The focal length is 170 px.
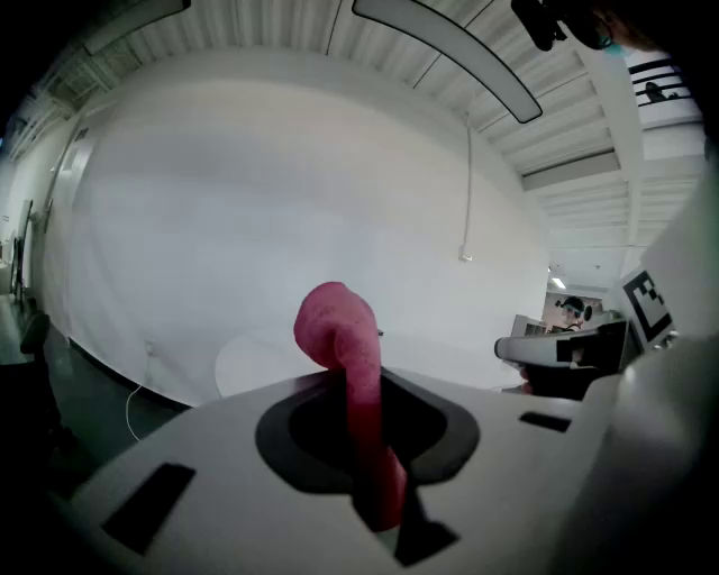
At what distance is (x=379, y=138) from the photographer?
757 millimetres

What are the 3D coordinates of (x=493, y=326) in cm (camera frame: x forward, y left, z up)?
(116.9, -109.5, -31.0)

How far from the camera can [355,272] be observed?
0.80 meters

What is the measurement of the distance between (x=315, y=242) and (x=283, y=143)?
1.755 ft

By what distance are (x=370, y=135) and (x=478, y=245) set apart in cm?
97.8

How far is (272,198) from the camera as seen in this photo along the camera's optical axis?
2.145 ft

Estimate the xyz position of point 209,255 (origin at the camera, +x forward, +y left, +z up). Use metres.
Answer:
(0.596, 0.666, 0.147)

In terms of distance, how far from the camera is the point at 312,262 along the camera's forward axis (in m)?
0.74

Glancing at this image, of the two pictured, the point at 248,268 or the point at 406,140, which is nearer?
the point at 248,268

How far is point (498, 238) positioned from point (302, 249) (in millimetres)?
1411

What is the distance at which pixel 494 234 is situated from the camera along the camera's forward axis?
1076 mm

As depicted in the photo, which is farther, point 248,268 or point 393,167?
point 393,167

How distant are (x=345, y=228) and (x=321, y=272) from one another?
232 mm

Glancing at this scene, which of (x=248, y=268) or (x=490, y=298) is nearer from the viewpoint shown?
(x=248, y=268)

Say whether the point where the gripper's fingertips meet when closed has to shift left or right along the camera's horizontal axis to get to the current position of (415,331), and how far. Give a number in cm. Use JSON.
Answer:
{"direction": "right", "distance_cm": 30.5}

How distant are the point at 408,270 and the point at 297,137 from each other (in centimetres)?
89.3

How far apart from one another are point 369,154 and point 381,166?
93mm

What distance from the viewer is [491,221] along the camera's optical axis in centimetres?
105.7

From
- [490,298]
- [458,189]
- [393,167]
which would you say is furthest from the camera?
[490,298]

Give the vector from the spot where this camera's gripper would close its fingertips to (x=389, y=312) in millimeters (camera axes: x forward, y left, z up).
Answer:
(760, -142, -73)

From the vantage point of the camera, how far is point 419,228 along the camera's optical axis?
875 mm

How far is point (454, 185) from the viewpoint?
3.036 ft

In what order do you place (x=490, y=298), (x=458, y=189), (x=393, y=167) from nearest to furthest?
(x=393, y=167), (x=458, y=189), (x=490, y=298)

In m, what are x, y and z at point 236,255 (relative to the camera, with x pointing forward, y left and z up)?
(0.635, 0.539, 0.145)

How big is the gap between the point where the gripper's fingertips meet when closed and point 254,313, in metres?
0.75

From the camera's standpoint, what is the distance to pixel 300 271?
2.377 feet

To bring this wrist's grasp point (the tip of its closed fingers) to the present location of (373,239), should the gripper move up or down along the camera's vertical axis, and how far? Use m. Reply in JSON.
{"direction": "up", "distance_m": 0.292}
